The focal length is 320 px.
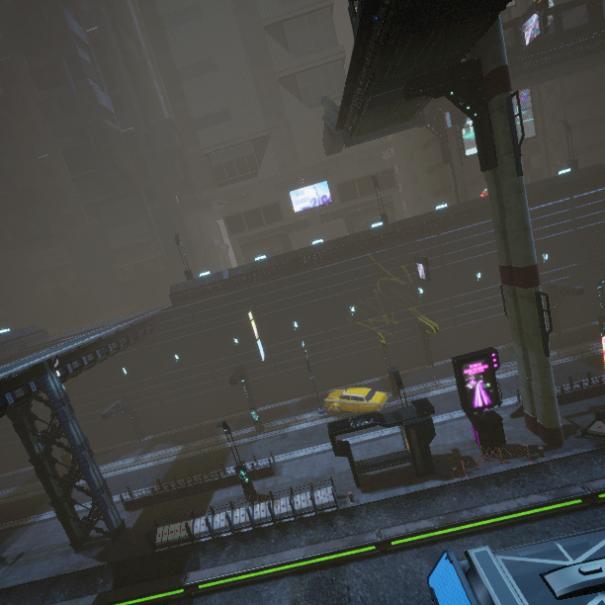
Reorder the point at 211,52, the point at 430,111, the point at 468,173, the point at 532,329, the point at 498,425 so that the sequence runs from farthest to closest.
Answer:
the point at 211,52
the point at 468,173
the point at 430,111
the point at 498,425
the point at 532,329

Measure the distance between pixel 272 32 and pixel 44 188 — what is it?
1417 inches

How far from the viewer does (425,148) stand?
4080 centimetres

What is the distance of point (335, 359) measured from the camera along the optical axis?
31295 millimetres

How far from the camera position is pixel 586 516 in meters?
14.2

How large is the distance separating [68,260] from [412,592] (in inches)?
2055

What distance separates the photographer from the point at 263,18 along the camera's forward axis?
39.5 meters

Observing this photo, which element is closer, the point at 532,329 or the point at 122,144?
the point at 532,329

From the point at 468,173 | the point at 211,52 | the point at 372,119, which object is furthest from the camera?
the point at 211,52

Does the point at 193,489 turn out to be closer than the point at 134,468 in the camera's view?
Yes

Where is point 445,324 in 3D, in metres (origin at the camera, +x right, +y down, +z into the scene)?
(13.68, 2.14, 30.05)

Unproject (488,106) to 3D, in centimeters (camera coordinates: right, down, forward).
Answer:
(875, -920, 1484)

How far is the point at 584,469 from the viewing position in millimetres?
15936

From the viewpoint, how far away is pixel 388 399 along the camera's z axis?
79.5 ft

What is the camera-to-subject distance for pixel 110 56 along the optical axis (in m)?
40.6

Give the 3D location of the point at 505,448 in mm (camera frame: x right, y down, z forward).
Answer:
(11680, 8382, 17913)

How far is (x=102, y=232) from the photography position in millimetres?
43707

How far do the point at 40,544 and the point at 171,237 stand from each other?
34005 mm

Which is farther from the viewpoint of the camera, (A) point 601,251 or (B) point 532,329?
(A) point 601,251

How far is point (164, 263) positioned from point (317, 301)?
25.6 meters

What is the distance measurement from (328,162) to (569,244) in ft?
92.7

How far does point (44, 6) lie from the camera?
36.8 meters

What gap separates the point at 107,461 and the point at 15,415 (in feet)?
48.2
